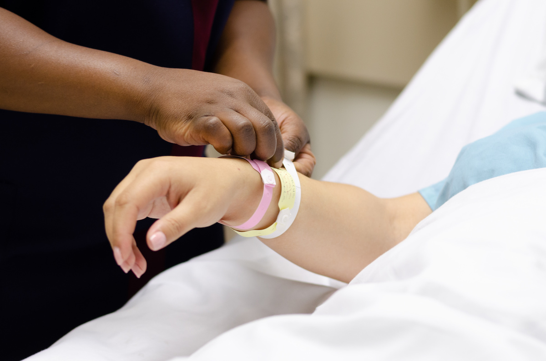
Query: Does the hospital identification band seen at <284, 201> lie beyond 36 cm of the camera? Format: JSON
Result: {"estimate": true}
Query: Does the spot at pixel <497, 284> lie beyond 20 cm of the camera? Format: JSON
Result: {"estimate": true}
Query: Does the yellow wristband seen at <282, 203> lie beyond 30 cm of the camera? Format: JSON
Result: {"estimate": true}
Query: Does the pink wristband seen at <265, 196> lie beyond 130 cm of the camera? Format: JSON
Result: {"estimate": false}
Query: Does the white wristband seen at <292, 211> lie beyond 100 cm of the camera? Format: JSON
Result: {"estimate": false}
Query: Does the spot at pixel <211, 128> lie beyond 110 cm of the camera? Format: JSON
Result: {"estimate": false}
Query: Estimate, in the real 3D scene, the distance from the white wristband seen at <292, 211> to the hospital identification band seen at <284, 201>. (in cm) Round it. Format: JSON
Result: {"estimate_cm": 2}
